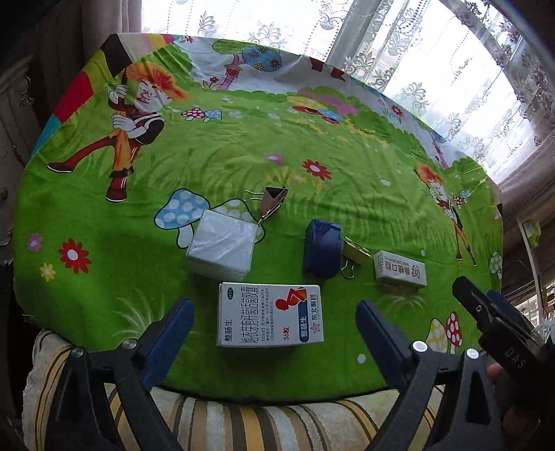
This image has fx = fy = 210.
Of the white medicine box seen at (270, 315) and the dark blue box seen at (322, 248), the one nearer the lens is the white medicine box.
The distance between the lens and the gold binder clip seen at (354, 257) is eight inches.
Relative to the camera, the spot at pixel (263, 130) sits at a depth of eleven inches.
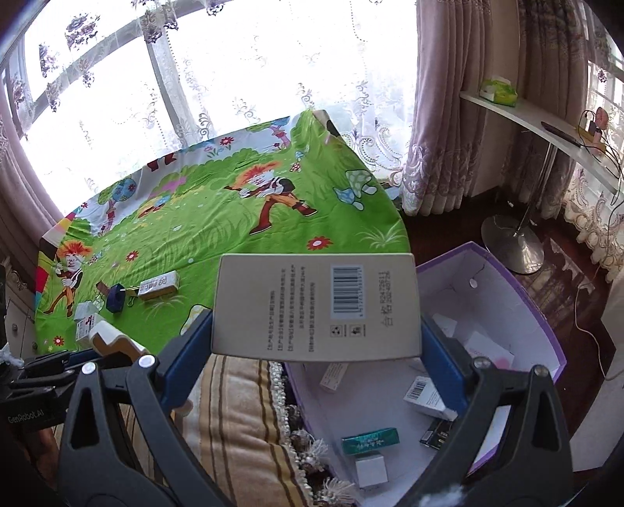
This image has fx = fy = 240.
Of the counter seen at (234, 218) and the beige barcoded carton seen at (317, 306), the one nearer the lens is the beige barcoded carton.
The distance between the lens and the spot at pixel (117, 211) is twenty-two inches.
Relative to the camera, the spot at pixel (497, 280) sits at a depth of eleven inches.
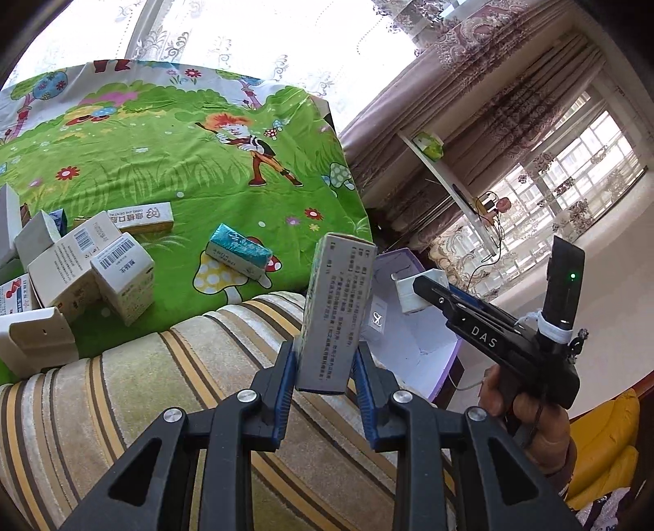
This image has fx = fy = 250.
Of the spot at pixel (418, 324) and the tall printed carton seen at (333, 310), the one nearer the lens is the tall printed carton seen at (333, 310).
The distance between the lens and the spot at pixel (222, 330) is seven inches.
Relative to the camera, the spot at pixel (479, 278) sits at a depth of fifty-nine inches.
